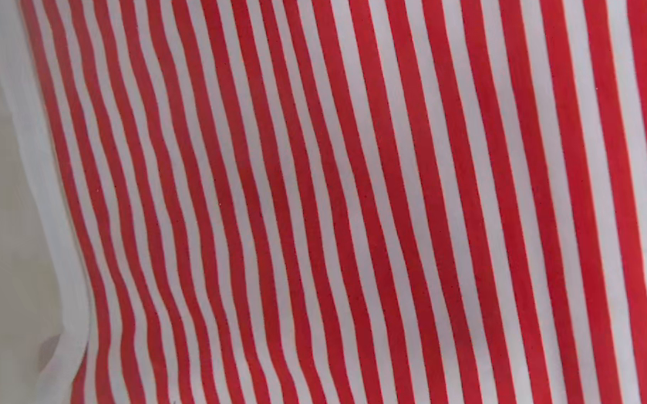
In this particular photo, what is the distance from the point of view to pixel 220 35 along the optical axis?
0.503 feet

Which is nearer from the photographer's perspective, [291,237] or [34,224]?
[291,237]

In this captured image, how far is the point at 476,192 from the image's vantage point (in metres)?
0.130

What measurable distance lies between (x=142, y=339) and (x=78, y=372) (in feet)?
0.106

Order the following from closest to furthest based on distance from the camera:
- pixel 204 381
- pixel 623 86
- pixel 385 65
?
pixel 623 86, pixel 385 65, pixel 204 381

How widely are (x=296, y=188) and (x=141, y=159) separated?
0.053 meters

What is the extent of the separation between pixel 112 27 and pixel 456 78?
0.106 meters

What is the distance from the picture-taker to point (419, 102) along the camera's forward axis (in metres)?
0.132

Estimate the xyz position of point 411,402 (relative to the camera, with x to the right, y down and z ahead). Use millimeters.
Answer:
(26, 54, 149)

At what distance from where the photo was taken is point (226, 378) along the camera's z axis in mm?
175

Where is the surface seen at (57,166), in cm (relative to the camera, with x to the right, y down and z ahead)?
(-8.5, -1.1, 18.8)

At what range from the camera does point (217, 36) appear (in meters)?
0.154

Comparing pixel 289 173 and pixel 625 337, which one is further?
pixel 289 173

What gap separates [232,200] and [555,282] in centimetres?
9.5

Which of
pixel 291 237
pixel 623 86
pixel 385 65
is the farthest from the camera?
pixel 291 237

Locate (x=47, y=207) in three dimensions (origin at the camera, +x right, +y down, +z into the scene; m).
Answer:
(-0.090, 0.002, 0.193)

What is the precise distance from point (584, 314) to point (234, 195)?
10.4 centimetres

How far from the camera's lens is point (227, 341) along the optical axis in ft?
0.563

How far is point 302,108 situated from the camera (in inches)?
5.76

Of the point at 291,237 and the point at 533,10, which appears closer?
the point at 533,10

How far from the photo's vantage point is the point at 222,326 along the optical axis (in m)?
0.171

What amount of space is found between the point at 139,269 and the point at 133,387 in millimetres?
41

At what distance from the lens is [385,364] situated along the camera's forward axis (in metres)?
0.150
